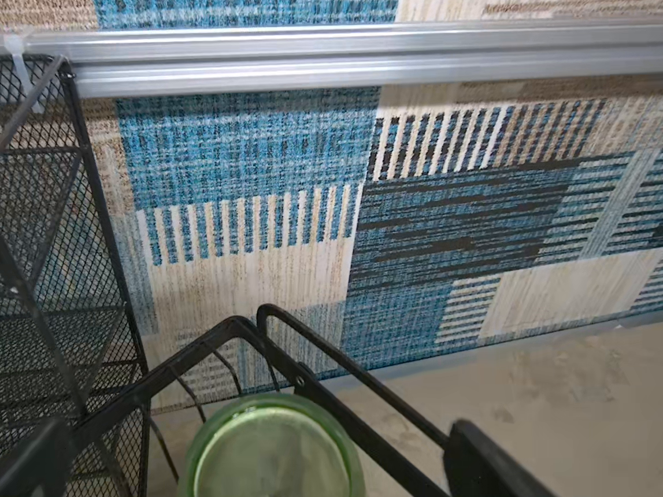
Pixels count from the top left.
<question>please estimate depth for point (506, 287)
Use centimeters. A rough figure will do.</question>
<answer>Approx. 55 centimeters</answer>
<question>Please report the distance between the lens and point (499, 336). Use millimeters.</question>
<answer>Approx. 601 millimeters</answer>
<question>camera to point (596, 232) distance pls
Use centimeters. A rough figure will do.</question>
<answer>Approx. 54 centimeters</answer>
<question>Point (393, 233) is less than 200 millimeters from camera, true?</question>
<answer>Nope</answer>
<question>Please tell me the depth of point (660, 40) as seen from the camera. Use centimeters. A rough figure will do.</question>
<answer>Approx. 29 centimeters</answer>
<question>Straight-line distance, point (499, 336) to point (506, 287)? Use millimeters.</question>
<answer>Approx. 89 millimeters</answer>
